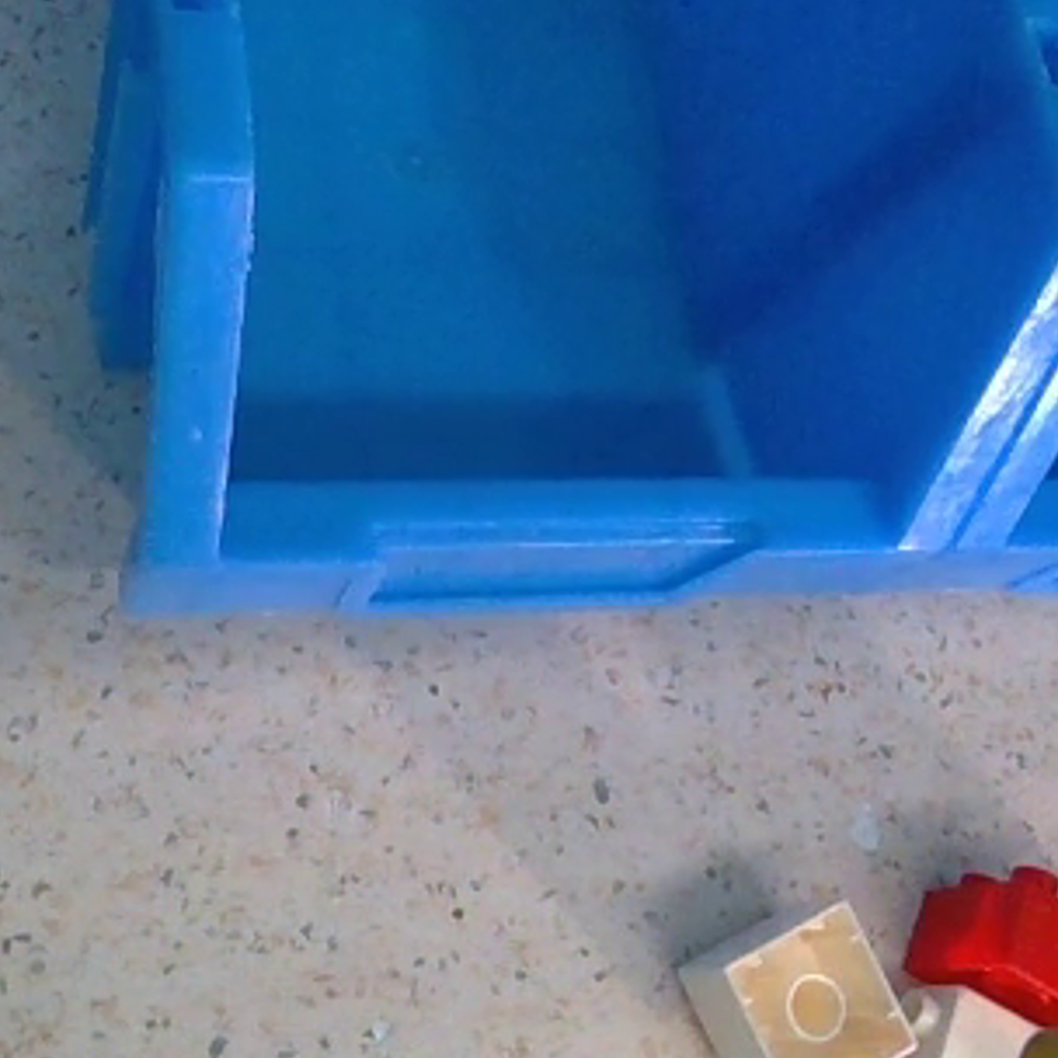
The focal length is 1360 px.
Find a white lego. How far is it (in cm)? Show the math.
Location: (795, 997)
Edge pixels: (719, 1053), (881, 972)
Span in the image = √((881 − 719)² + (1053 − 972)²) = 181 px
Real span ≈ 3.5 cm
Depth = focal length × real span ÷ span in the image = 1360 × 3.5 ÷ 181 = 26.3 cm
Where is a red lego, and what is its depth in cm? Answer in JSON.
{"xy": [1056, 962], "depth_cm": 26.6}
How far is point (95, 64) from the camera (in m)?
0.303
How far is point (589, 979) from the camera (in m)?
0.274
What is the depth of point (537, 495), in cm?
24.2
